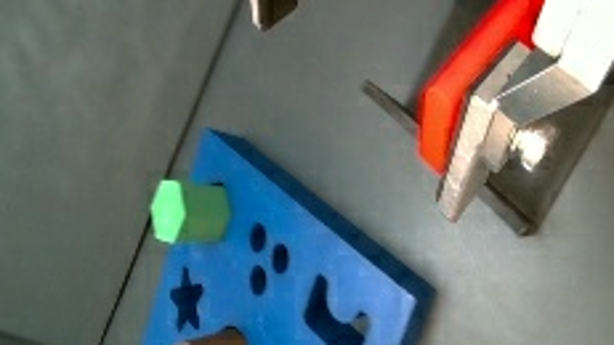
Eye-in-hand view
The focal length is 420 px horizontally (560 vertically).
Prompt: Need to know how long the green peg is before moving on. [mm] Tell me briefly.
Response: Roughly 62mm at its longest.

